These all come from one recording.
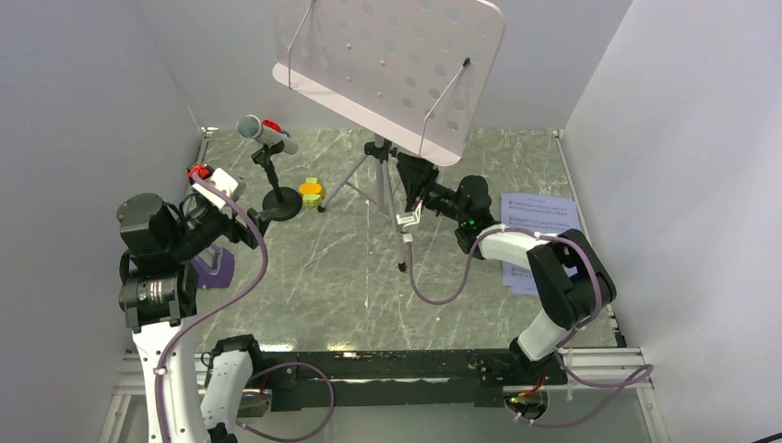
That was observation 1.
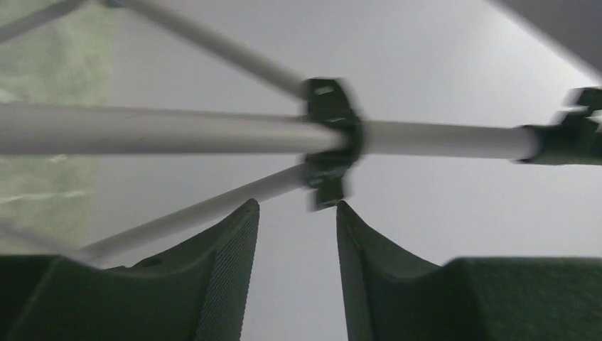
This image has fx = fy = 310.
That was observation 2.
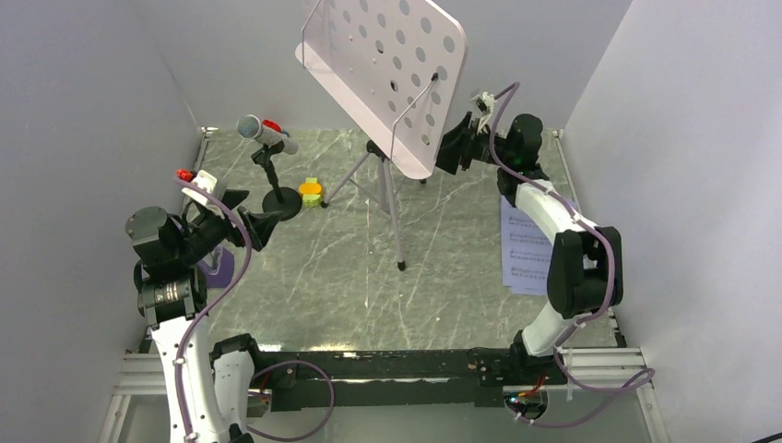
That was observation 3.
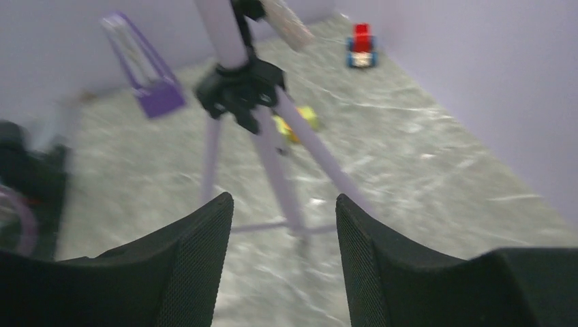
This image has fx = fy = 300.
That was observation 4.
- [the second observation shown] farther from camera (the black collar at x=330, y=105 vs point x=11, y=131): black collar at x=330, y=105
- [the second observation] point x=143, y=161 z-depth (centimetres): 48.4
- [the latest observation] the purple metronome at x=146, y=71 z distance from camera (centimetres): 59.1
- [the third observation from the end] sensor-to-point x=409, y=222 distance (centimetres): 53.3
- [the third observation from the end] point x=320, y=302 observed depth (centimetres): 48.8
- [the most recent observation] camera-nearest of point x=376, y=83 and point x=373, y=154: point x=373, y=154
